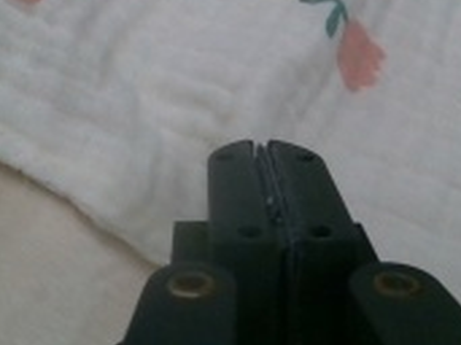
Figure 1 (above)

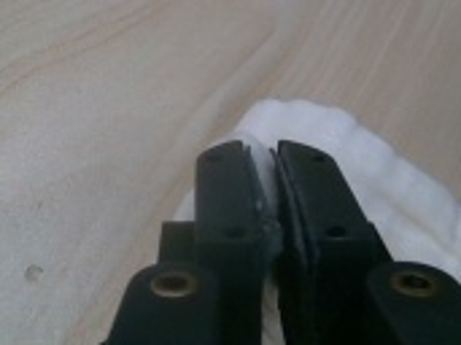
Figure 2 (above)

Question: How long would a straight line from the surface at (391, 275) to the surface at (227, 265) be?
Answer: About 2.1 cm, straight-line.

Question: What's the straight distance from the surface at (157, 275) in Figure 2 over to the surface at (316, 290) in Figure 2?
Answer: Close to 2.0 cm.

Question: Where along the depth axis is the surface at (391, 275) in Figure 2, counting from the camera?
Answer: Close to 7.3 cm.

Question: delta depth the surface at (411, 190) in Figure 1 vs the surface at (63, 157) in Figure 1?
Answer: The gap is 2.1 cm.

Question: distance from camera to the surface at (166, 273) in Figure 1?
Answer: About 7.4 cm from the camera.

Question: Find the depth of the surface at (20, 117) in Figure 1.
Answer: It's about 14.1 cm away.

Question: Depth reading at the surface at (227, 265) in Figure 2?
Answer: Depth: 7.7 cm.

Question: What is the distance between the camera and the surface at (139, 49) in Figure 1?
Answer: About 15.7 cm from the camera.

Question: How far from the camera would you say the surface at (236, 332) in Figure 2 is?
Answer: Looks like 7.7 cm.

